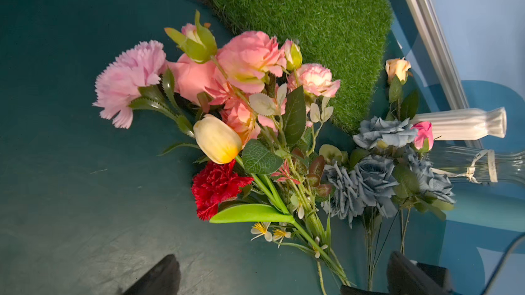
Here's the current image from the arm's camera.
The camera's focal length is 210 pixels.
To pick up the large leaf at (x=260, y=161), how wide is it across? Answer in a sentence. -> Side to side, the width of the large leaf at (x=260, y=161) is about 1.2 inches.
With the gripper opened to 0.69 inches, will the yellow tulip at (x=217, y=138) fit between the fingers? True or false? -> False.
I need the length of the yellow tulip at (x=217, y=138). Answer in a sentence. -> The estimated length of the yellow tulip at (x=217, y=138) is 1.6 inches.
